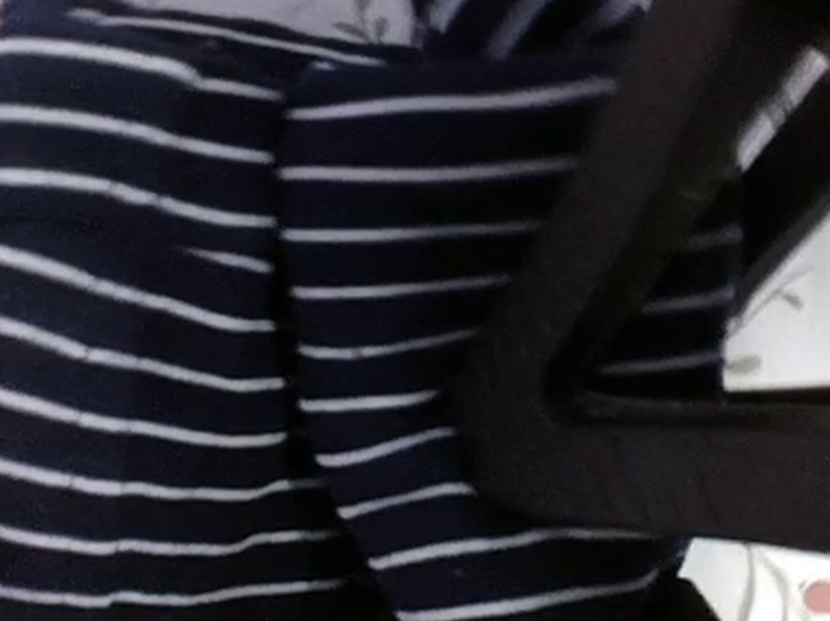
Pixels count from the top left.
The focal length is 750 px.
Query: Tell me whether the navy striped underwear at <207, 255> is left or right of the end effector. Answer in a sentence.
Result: Aligning the TCP with the navy striped underwear at <207, 255> requires a shift to the left.
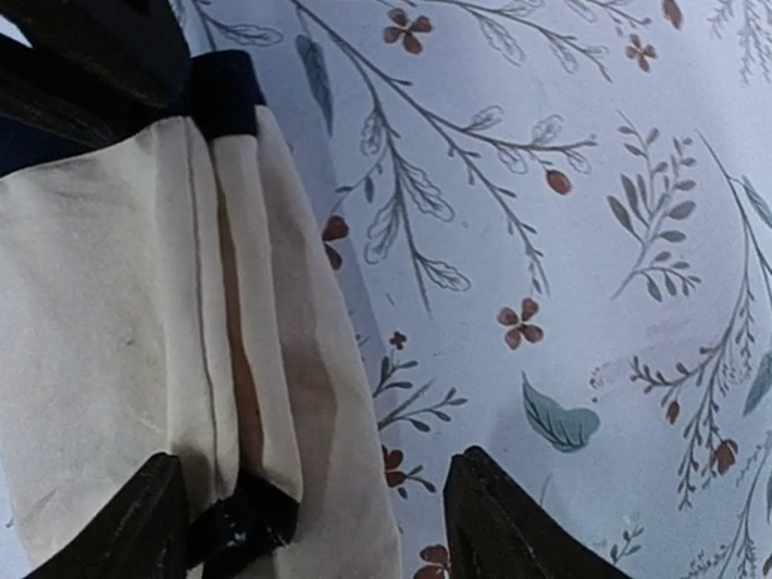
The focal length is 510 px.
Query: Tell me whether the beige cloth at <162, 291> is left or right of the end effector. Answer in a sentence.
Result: Aligning the TCP with the beige cloth at <162, 291> requires a shift to the left.
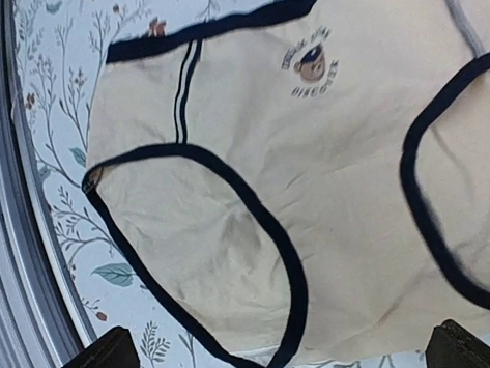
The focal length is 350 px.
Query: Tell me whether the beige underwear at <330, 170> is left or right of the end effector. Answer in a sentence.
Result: Aligning the TCP with the beige underwear at <330, 170> requires a shift to the right.
